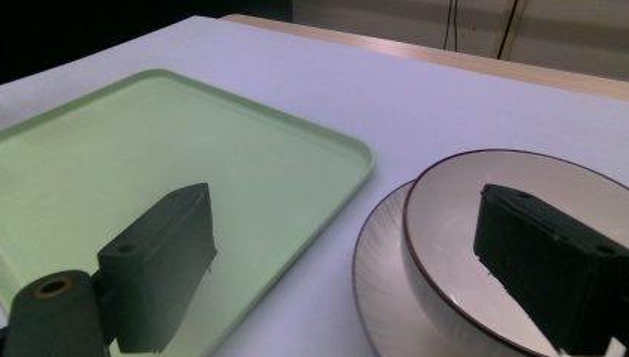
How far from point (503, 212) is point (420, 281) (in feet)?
0.20

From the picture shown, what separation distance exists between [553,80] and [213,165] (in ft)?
1.60

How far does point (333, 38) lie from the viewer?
2.145ft

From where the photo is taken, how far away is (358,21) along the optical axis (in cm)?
167.4

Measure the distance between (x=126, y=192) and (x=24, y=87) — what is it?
34.8cm

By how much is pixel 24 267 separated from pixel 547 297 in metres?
0.31

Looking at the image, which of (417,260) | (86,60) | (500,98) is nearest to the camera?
(417,260)

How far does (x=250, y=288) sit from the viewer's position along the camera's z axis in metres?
0.21

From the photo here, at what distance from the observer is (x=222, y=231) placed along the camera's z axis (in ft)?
0.81

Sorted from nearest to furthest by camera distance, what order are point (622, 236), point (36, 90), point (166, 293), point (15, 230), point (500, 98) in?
point (166, 293) < point (622, 236) < point (15, 230) < point (500, 98) < point (36, 90)

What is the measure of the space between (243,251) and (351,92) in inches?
9.79

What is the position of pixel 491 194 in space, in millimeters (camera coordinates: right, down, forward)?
(49, 4, 90)

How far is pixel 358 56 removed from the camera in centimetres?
48.0

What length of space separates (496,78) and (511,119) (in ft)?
0.32

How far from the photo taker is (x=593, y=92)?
0.44 metres

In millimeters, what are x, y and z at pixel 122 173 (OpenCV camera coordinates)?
(-182, -5, 307)

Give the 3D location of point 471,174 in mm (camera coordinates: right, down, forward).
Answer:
(88, -2, 182)

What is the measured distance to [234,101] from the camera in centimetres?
38.5

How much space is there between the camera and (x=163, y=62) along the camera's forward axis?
514mm

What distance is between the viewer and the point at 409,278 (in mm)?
146

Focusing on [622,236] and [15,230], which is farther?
[15,230]

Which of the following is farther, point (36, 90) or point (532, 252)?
point (36, 90)

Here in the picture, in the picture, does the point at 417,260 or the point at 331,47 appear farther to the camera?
the point at 331,47
